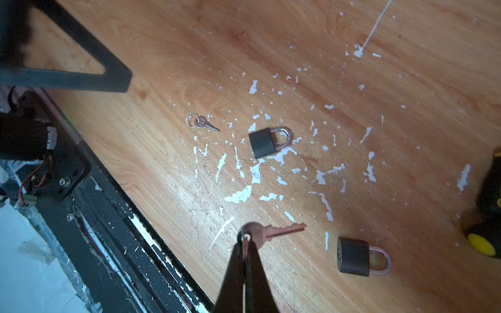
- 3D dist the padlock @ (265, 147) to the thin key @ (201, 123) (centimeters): 10
